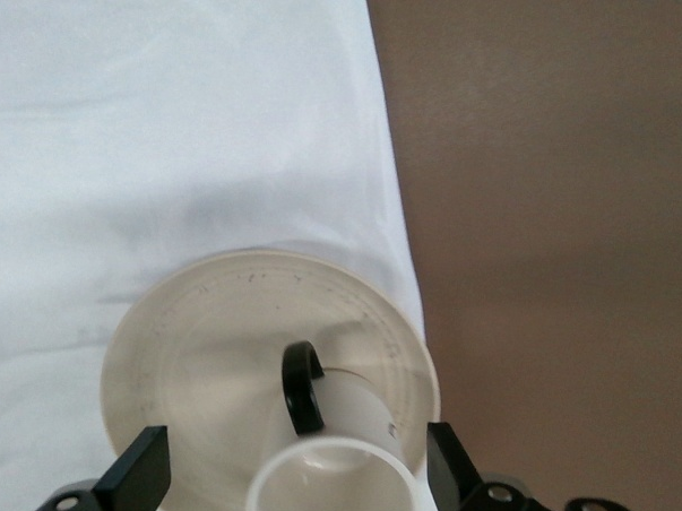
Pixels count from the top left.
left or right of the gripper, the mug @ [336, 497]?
right
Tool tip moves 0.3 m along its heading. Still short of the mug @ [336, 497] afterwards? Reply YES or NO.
NO
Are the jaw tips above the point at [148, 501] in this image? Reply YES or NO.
YES
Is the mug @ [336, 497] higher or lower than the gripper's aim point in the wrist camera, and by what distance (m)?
down: 0.116 m
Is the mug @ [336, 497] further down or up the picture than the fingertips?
down
